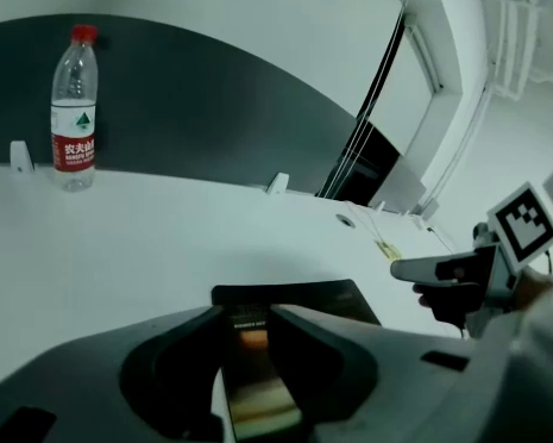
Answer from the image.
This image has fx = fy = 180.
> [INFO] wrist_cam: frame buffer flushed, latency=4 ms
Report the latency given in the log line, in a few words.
4 ms
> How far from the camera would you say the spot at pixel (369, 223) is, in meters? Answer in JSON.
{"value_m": 0.619}
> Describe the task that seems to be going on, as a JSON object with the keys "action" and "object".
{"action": "pick up", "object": "dark, flat item with a food-like picture on it"}
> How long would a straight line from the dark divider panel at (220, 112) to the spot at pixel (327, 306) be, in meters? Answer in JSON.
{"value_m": 0.345}
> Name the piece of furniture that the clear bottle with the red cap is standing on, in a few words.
a white table
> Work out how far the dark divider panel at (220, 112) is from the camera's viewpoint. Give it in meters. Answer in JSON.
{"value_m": 0.263}
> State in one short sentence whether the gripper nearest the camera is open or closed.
The gripper is open.
